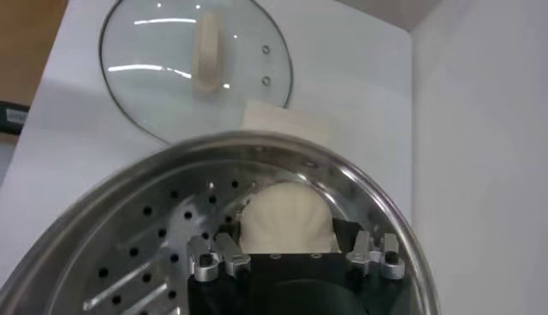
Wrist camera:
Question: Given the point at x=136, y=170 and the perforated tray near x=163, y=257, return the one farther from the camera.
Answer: The perforated tray near x=163, y=257

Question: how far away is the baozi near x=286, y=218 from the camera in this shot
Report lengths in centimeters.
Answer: 22.5 cm

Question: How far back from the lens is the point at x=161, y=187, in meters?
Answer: 0.241 m

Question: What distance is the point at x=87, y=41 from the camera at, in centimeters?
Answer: 39.3 cm

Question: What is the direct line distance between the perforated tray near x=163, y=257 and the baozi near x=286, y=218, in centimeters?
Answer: 10.7 cm

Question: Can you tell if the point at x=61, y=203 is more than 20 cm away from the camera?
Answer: Yes

